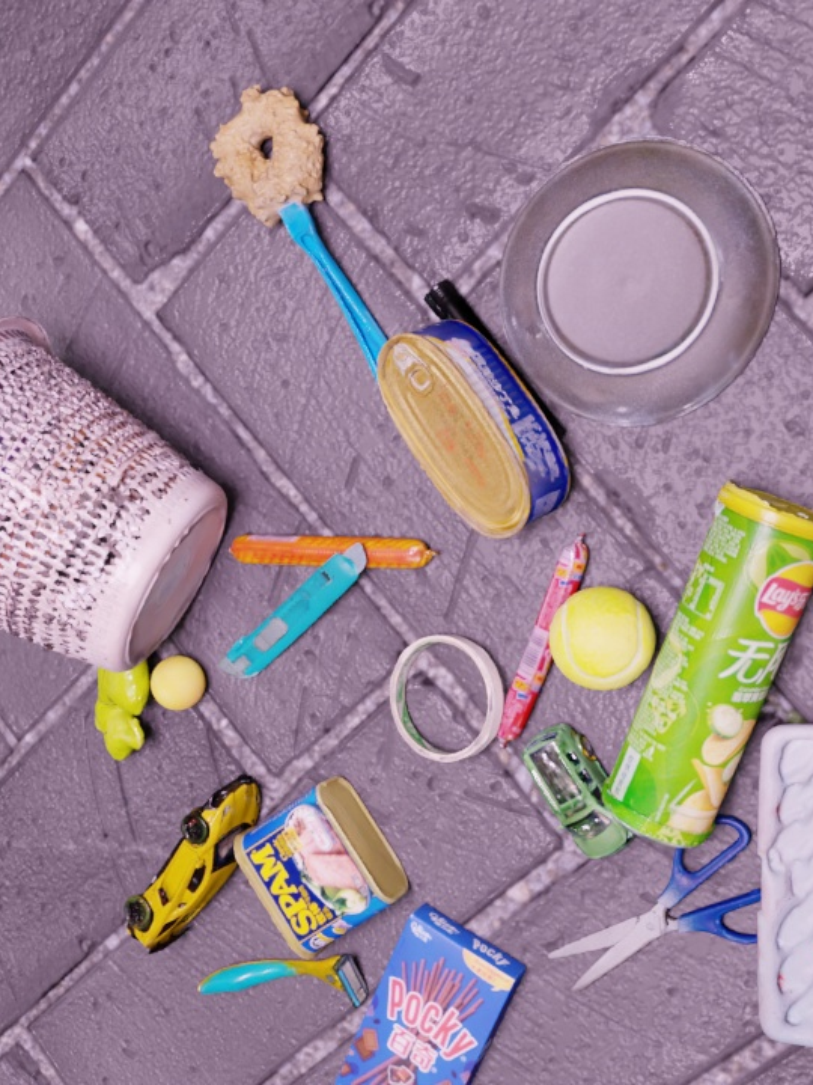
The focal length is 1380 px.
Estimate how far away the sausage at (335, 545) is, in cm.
97.2
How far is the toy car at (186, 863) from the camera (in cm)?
101.6
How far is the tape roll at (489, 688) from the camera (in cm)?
93.6
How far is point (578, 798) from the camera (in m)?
0.881
